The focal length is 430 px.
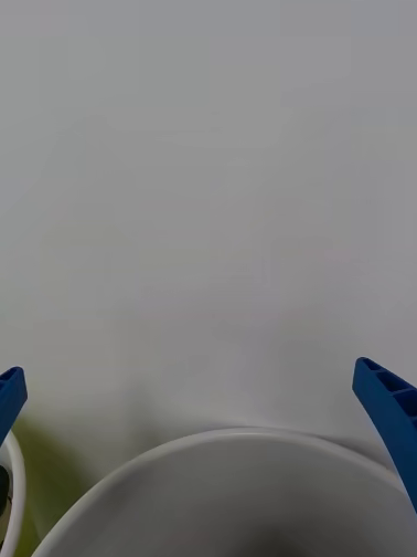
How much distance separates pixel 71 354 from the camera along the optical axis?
0.253 meters

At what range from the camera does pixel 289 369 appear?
23.0 centimetres

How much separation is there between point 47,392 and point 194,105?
187mm

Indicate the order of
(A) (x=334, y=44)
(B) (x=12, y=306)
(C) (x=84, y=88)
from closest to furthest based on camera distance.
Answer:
(A) (x=334, y=44)
(C) (x=84, y=88)
(B) (x=12, y=306)

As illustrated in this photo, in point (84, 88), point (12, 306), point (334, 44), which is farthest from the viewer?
point (12, 306)

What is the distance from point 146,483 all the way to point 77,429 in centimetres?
6.5

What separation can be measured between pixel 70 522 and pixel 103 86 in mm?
221

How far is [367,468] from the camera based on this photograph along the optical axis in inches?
8.80

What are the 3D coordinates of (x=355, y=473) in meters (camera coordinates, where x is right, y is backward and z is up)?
(0.073, -0.225, -0.097)

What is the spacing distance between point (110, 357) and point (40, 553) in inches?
3.76

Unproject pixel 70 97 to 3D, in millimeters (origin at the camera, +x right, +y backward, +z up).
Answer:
(-77, -232, 101)

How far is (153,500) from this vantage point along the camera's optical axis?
0.231 meters

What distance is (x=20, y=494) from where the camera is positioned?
0.230 metres

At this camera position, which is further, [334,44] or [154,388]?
[154,388]

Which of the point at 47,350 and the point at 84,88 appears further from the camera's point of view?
the point at 47,350

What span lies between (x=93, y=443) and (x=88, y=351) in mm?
63

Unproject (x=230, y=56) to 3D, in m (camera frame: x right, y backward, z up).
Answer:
(0.011, -0.215, 0.114)

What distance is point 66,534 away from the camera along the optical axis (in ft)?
0.677

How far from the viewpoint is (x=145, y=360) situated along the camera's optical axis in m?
0.246

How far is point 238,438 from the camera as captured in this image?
0.232m

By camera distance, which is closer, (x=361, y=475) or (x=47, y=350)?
(x=361, y=475)

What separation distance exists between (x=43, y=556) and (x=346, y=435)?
15.6 centimetres

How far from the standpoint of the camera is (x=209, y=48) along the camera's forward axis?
21.6cm
